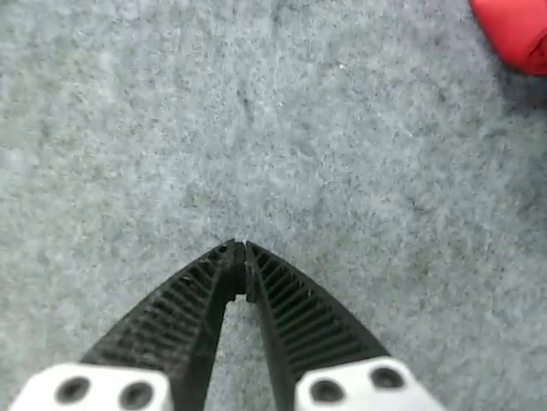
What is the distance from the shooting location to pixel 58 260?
0.136 meters

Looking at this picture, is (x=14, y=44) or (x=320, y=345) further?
(x=14, y=44)

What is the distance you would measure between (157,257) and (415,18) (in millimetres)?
127

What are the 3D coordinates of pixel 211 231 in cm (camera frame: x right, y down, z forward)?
(-2.0, 1.1, 13.7)

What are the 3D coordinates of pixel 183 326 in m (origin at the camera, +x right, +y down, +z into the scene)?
(-0.020, 0.030, 0.093)

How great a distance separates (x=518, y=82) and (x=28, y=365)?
201 millimetres

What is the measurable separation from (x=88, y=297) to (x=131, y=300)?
1.5 cm

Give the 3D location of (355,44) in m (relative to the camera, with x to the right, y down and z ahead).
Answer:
(0.032, -0.057, 0.142)

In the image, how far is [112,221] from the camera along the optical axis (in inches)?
5.40

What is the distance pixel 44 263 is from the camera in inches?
5.35

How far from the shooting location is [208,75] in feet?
0.462

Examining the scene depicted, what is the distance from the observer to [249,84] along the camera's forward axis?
141 millimetres

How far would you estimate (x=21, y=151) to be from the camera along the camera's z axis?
138 millimetres

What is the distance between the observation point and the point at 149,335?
89mm

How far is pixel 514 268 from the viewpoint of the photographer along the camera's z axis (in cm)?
13.8

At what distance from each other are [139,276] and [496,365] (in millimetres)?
128

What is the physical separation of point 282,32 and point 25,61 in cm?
9.4

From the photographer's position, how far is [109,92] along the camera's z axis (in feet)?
0.459

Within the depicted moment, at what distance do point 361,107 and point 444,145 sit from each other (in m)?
0.033

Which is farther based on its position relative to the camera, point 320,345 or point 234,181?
point 234,181

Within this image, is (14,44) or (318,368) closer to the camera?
(318,368)
